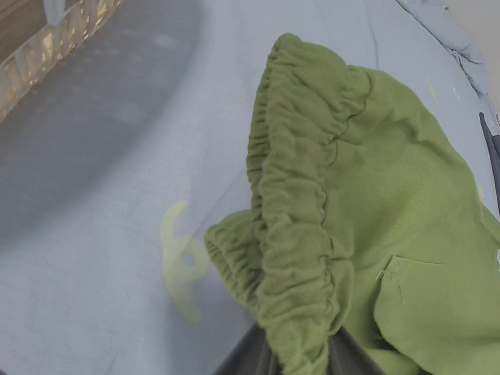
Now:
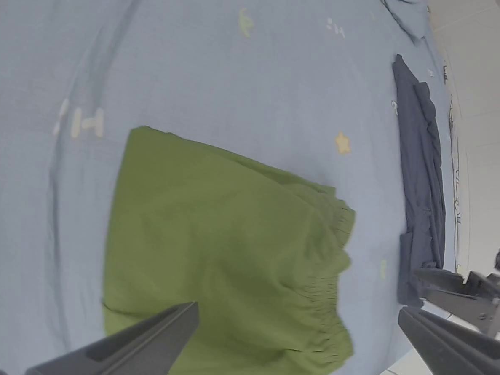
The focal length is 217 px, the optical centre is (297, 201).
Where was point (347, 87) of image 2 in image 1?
[473, 145]
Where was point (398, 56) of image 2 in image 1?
[480, 114]
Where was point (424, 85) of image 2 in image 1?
[498, 137]
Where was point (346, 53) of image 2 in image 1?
[465, 116]
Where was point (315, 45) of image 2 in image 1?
[455, 111]
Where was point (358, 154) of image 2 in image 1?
[486, 199]
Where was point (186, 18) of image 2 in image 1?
[409, 80]
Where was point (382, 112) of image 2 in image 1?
[485, 163]
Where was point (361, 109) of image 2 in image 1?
[480, 163]
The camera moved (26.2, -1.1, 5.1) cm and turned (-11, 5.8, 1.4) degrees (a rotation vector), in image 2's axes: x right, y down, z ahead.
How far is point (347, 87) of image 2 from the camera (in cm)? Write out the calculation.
In image 1: (473, 145)
Lens distortion: too large to triangulate
Depth by eye ≈ 35.3 cm
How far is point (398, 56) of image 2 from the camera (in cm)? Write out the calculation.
In image 1: (480, 114)
Lens distortion: too large to triangulate
Depth by eye ≈ 48.9 cm
